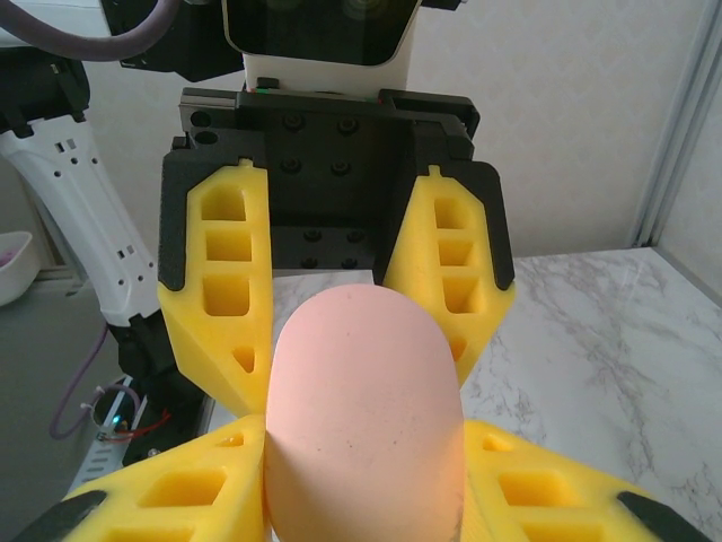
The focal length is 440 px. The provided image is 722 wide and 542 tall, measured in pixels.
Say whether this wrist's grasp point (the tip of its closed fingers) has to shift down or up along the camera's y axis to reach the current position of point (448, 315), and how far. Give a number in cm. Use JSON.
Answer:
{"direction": "up", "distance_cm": 2.4}

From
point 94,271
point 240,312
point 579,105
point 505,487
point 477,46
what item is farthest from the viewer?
point 579,105

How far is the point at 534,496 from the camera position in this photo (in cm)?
7.1

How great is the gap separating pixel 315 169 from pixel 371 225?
31 mm

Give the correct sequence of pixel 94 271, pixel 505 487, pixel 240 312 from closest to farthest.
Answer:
1. pixel 505 487
2. pixel 240 312
3. pixel 94 271

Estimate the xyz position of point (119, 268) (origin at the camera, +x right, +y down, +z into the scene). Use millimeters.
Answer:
(-220, -2, 396)

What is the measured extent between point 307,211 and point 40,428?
556mm

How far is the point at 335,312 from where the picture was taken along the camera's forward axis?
0.098 meters

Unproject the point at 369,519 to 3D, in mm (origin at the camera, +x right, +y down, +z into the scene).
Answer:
(1, 44, 77)

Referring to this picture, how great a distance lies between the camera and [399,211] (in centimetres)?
14.5

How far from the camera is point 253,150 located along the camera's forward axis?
0.124 m

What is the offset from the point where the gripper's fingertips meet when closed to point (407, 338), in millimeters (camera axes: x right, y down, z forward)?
(9, -21, 3)

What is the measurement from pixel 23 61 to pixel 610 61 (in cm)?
71.7

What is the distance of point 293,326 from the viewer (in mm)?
95

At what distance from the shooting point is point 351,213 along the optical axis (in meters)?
0.161

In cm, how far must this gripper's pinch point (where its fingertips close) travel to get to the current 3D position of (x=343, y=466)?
1.4

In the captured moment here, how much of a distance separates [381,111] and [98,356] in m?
0.631

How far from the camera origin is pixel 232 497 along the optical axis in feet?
0.205

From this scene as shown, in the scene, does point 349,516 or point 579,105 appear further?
point 579,105

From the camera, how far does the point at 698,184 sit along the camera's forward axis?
69.6 centimetres

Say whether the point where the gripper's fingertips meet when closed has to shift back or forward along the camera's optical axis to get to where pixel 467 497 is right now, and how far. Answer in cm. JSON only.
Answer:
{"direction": "back", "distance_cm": 2.5}

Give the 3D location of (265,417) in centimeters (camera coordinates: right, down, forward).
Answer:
(-2.0, 3.0, 9.1)

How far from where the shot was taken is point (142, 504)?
0.206ft

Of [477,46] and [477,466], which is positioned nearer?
[477,466]

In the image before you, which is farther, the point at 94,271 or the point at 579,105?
the point at 579,105

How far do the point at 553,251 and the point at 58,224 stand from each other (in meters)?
0.782

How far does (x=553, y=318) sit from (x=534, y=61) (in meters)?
0.377
